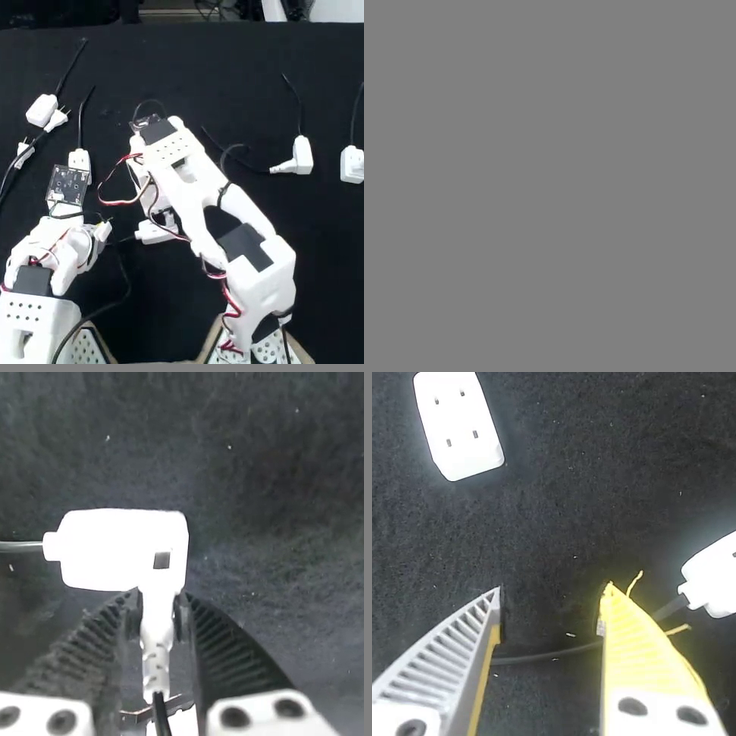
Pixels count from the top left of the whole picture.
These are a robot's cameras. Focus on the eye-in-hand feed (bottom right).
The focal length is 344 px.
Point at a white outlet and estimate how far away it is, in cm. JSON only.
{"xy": [457, 421], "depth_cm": 14.9}
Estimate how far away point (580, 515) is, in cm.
16.5
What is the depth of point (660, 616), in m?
0.152
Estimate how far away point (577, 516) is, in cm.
16.5
